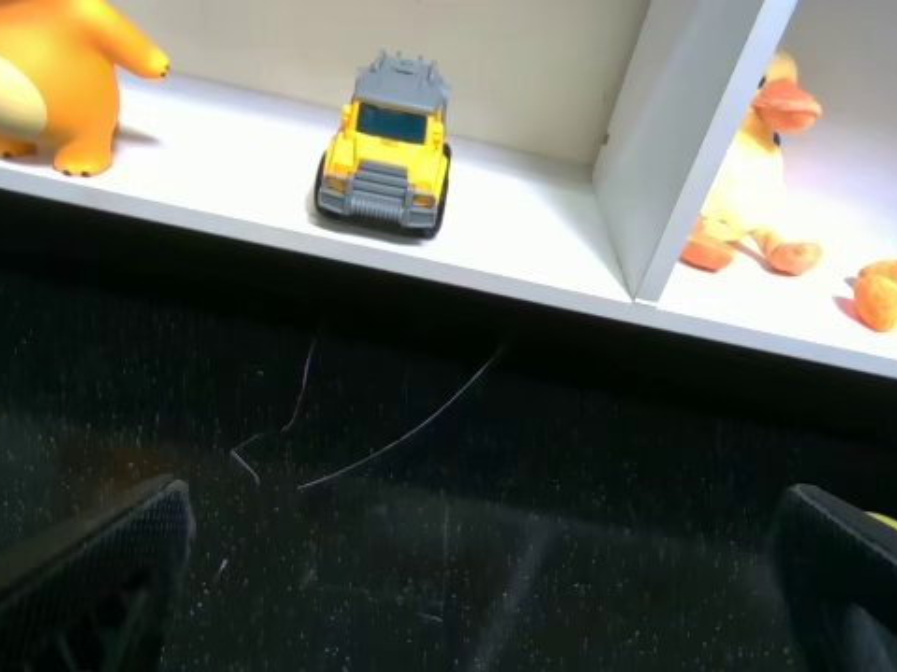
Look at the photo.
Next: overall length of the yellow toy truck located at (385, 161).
7.9 cm

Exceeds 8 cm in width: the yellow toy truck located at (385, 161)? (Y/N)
N

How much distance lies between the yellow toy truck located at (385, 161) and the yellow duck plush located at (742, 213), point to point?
21.4 cm

